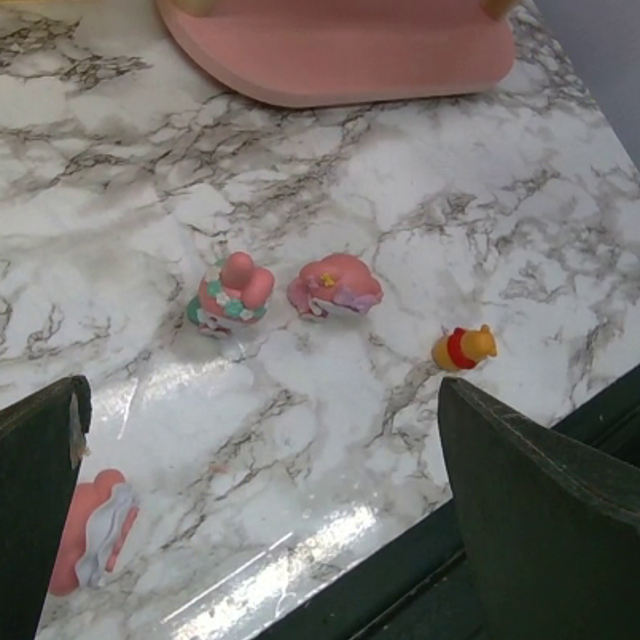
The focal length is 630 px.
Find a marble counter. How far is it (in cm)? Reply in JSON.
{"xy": [15, 242], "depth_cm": 36.5}
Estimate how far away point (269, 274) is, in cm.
36.1
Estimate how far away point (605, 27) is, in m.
0.761
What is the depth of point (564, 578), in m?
0.082
